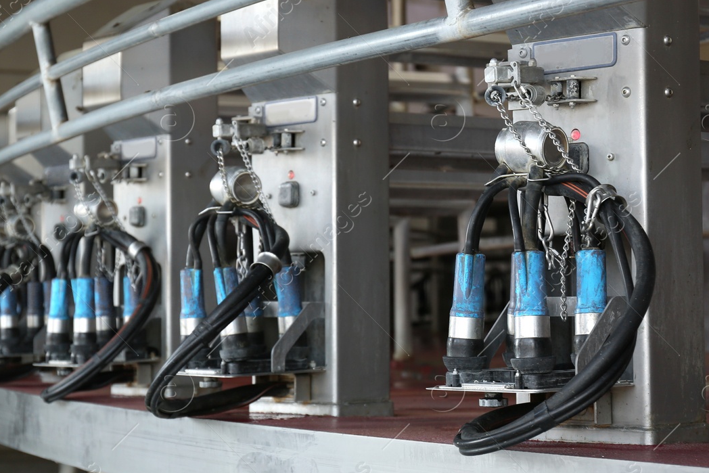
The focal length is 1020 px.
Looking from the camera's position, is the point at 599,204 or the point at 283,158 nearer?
the point at 599,204

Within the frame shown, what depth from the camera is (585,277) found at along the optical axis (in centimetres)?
184

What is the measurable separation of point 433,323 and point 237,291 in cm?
763

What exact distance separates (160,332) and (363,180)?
1.00 m

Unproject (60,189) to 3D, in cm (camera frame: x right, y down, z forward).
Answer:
(-119, -19, 408)

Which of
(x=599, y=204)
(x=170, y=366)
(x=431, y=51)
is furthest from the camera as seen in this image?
(x=431, y=51)

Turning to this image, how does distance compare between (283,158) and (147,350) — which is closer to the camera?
(283,158)

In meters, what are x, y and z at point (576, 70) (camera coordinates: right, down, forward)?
(0.43, -0.32, 1.99)

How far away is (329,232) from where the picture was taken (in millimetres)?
2649

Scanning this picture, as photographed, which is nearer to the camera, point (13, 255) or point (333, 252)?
point (333, 252)

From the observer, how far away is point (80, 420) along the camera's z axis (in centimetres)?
308

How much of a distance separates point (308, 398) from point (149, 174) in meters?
1.07

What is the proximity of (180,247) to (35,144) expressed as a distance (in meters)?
0.56

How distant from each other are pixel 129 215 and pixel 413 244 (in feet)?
27.1

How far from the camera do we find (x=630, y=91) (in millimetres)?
1930

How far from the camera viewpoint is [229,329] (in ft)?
8.24

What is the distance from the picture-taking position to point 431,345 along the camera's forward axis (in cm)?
710

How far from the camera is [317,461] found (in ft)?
7.13

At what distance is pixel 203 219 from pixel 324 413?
1.93 ft

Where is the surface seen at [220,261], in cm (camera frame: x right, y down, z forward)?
(-34, 6, 257)

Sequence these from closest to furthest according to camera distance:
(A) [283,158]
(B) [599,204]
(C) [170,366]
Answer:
(B) [599,204] → (C) [170,366] → (A) [283,158]

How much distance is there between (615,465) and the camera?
162 centimetres

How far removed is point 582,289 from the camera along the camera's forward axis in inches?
72.8
